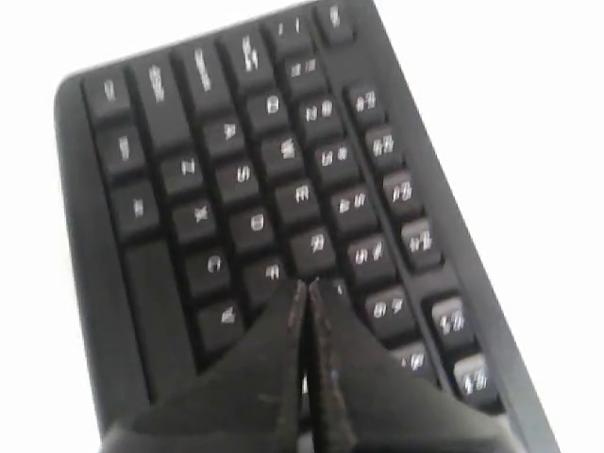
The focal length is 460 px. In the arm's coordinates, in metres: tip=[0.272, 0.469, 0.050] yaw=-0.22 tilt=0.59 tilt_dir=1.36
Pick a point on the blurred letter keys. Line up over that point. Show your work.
Blurred letter keys: at (257, 225)
Spot straight below the gripper: (303, 331)
Gap right in the picture ≈ -0.018 m
Gap up in the picture ≈ 0.038 m
Picture right, in the arm's axes = (cos(yaw), sin(yaw)) = (cos(-0.22), sin(-0.22)) = (0.976, -0.218)
Picture up, in the arm's axes = (-sin(yaw), cos(yaw)) = (0.218, 0.976)
Move = gap right × picture right + gap up × picture up = -0.018 × (0.976, -0.218) + 0.038 × (0.218, 0.976) = (-0.009, 0.041) m
Goal = tip + move = (0.272, 0.469) + (-0.009, 0.041) = (0.263, 0.510) m
Distance to move = √((-0.009)² + 0.041²) = 0.042 m
Lined up before the move (within 0.02 m)? 0.042 ≥ 0.02, so no
